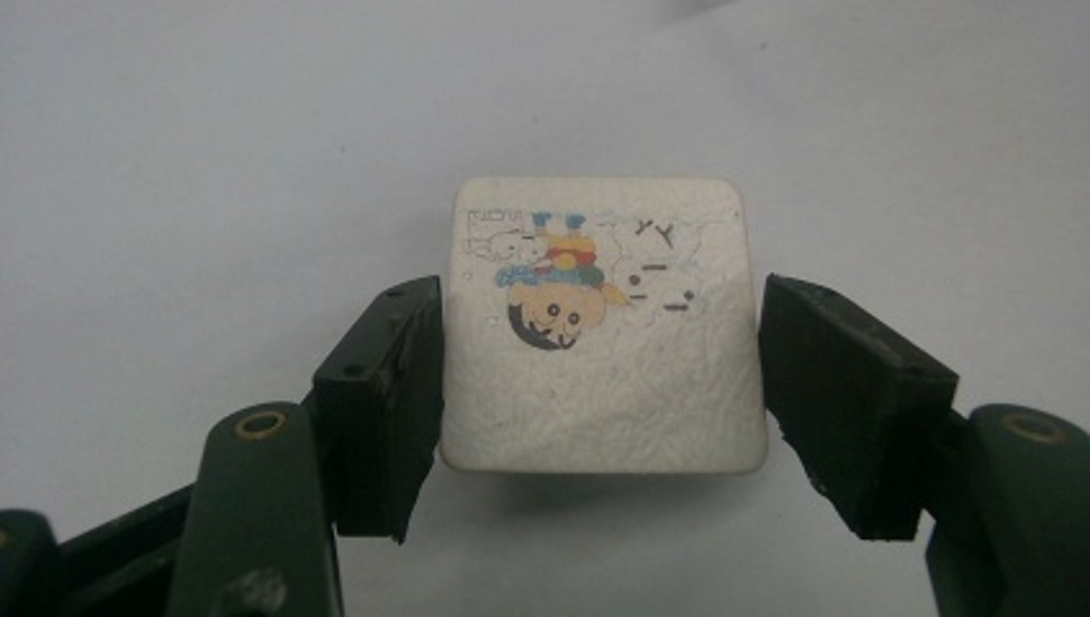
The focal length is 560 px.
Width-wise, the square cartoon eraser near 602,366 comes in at 5 centimetres.
